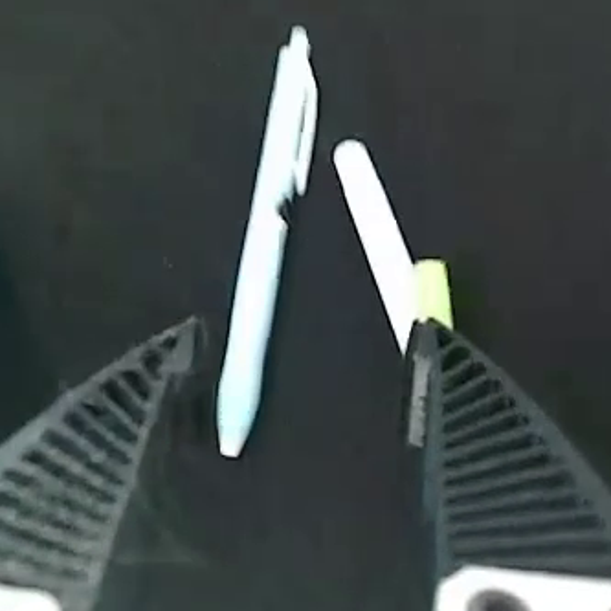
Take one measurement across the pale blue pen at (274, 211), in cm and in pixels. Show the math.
True span ≈ 14.1 cm
Edge pixels: (229, 455), (307, 38)
Apparent span = √((307 - 229)² + (455 - 38)²) = 424 px
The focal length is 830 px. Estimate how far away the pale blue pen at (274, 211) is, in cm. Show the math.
Distance = focal length · true span / apparent span = 830 · 14.1 / 424 = 27.6 cm
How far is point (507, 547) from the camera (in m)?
0.09
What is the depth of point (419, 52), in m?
0.29
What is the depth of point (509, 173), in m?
0.27
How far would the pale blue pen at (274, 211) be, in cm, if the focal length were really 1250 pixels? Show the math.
Distance = focal length · true span / apparent span = 1250 · 14.1 / 424 = 41.6 cm
